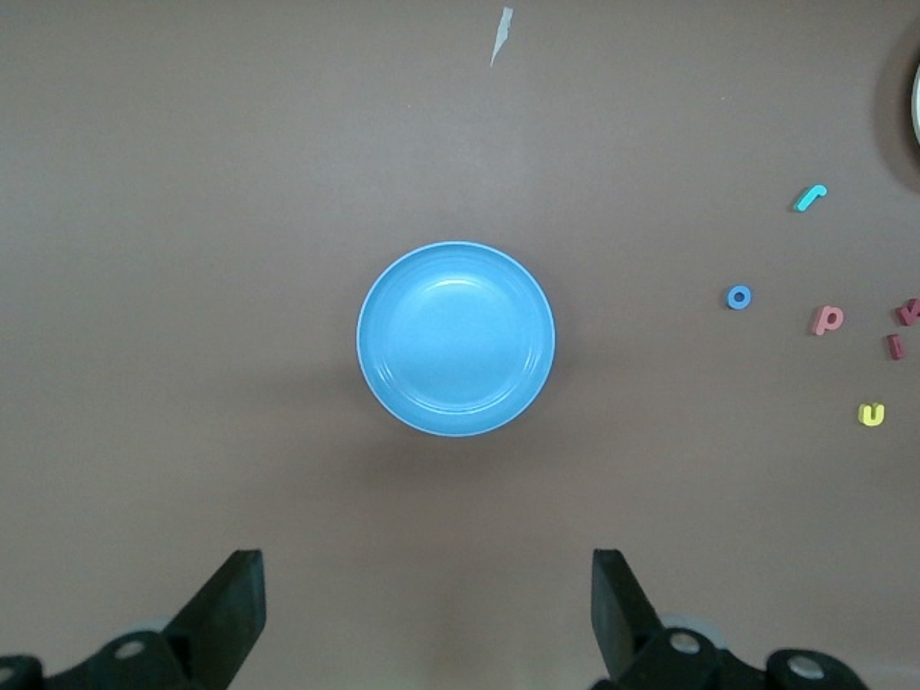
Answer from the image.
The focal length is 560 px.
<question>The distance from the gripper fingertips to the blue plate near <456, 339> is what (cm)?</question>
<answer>Approximately 41.6 centimeters.</answer>
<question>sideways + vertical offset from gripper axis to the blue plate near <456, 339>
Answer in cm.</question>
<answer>0.1 centimeters to the right, 3.8 centimeters up.</answer>
